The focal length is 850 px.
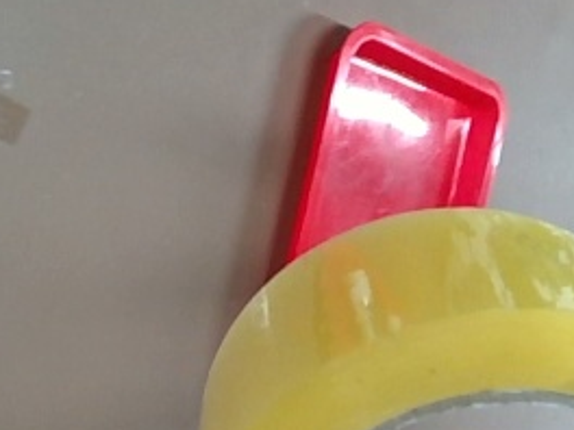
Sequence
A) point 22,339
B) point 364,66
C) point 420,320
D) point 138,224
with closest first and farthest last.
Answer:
point 420,320 < point 22,339 < point 138,224 < point 364,66

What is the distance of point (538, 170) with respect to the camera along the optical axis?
102.9cm

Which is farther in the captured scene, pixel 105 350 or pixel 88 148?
pixel 105 350

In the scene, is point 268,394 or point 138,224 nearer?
point 268,394

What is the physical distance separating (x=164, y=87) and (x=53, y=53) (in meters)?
0.09

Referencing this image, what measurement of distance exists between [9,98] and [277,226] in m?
0.26

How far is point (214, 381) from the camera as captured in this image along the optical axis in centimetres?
16.7

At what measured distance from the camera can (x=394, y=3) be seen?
75.5cm

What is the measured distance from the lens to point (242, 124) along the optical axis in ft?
2.13

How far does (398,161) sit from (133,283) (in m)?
0.31

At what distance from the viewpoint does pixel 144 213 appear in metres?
0.59

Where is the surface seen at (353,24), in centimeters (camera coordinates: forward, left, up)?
(71.8, -5.5, 15.9)

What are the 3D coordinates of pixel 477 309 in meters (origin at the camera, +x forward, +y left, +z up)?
(0.130, -0.029, -0.015)

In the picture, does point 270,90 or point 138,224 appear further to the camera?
point 270,90

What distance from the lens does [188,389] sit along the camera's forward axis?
0.66 metres

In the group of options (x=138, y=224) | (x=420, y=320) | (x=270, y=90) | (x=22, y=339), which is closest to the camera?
(x=420, y=320)

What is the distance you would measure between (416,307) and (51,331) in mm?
462

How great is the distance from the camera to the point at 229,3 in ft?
2.01

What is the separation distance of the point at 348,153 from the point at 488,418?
54.1 cm

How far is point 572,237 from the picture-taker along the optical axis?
160 millimetres

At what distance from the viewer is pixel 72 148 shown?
0.54 metres

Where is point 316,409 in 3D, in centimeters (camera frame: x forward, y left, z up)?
(13.2, -0.5, -3.1)
